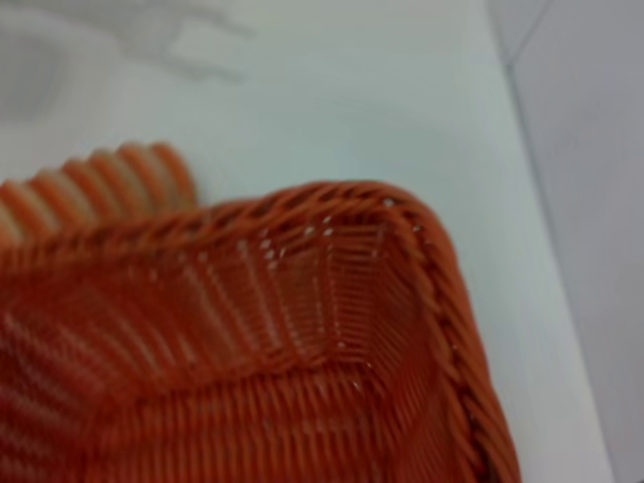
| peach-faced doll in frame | No. |
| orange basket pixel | column 303, row 352 |
